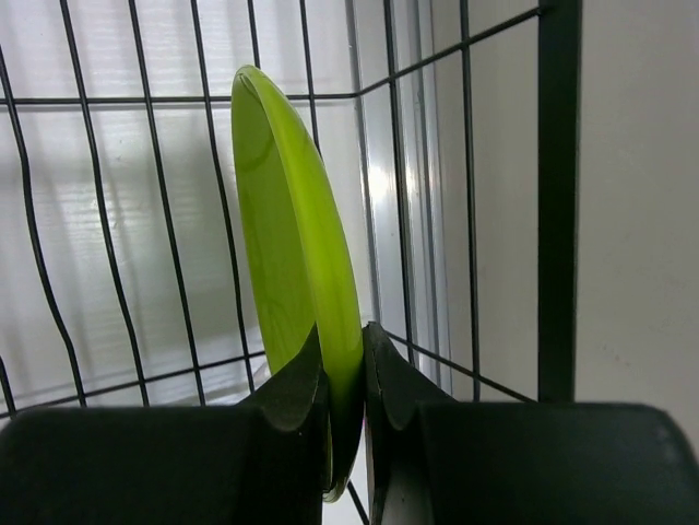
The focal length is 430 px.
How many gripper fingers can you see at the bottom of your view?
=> I can see two gripper fingers.
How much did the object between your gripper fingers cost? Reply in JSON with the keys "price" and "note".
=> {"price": null, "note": "I can't tell the price from the photo."}
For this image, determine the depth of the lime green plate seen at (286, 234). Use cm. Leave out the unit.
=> 18.6
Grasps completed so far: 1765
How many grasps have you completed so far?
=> I have completed 1765 grasps so far.
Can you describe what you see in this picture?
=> A lime green, plate-like dish is between two dark gripper fingers, in front of a black wire rack with pale surfaces behind it.
